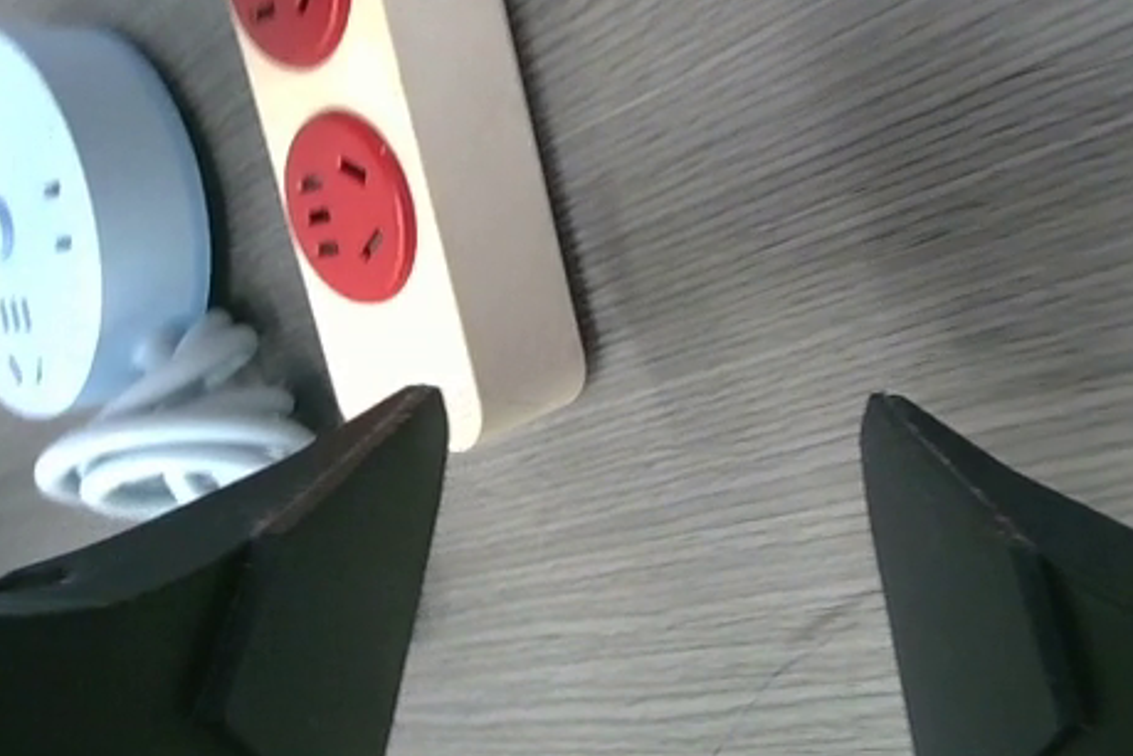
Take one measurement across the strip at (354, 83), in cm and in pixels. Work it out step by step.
Physical size ≈ 5.1 cm
Edge pixels: (258, 106), (515, 46)
Size in pixels = sqrt((515 - 258)^2 + (106 - 46)^2) = 264 px
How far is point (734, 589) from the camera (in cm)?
19.8
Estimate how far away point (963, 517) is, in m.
0.10
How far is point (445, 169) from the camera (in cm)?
17.2
